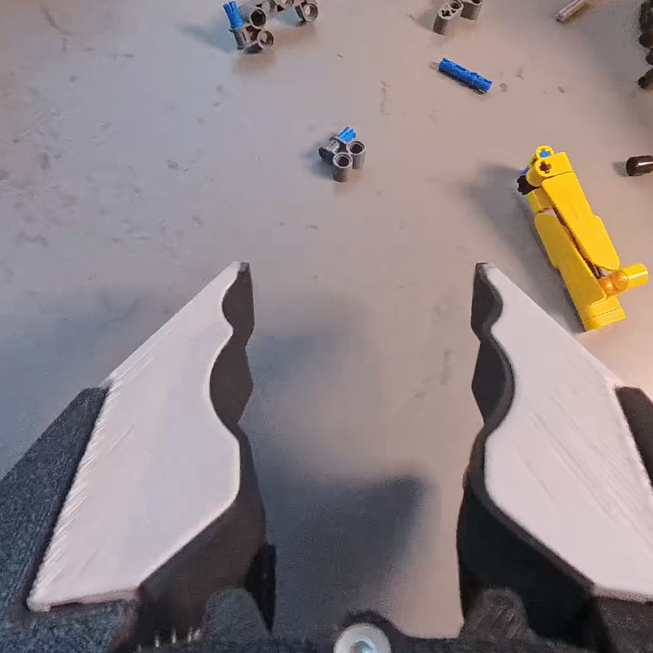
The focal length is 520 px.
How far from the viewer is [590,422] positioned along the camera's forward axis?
81mm

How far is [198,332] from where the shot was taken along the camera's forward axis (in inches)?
4.22

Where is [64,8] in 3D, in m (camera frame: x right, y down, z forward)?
(-0.105, -0.131, 0.220)

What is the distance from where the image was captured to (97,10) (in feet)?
0.725

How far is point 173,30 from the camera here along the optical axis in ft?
0.721

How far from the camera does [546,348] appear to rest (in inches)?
3.86

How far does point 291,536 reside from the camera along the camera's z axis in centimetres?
15.3

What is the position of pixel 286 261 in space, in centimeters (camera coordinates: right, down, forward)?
(-1.3, -2.4, 18.5)

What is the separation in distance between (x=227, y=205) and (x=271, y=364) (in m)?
0.063

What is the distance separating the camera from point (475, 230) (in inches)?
7.63

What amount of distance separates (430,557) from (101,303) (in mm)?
130

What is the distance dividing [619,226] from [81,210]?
0.202 m

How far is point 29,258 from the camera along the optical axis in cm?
17.9

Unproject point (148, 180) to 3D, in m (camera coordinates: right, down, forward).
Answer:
(-0.063, -0.053, 0.193)

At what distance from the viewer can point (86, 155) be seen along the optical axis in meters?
0.195
